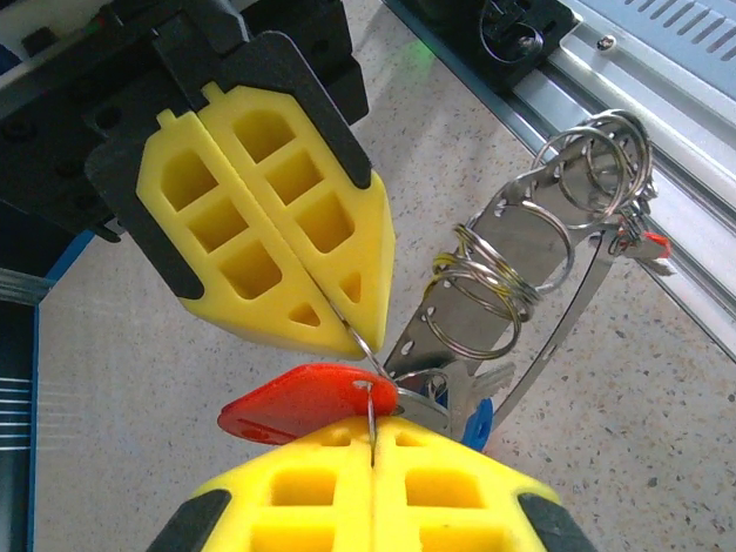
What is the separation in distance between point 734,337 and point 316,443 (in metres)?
0.228

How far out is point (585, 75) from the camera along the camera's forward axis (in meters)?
0.296

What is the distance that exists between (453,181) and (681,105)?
0.465ft

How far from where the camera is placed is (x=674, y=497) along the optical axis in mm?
212

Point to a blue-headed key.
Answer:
(475, 425)

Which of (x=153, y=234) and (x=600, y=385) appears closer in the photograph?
(x=153, y=234)

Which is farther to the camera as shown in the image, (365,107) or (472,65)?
(472,65)

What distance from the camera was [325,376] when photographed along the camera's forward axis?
78 millimetres

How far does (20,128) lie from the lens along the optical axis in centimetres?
9.7

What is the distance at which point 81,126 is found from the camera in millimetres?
104

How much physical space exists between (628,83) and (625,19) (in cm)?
4.8

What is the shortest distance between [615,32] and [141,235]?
0.321m

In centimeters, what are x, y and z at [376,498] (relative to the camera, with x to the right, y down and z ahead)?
(0.1, 3.1, 6.3)

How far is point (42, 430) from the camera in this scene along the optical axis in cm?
62.0

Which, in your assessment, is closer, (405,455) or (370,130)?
(405,455)

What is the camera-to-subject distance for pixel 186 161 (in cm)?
9.6

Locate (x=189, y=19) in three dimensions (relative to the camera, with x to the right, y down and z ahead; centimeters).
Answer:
(-3.8, -5.5, 9.7)

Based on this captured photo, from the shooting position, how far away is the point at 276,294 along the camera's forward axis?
96mm

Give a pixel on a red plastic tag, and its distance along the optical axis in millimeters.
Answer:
(297, 403), 86 millimeters
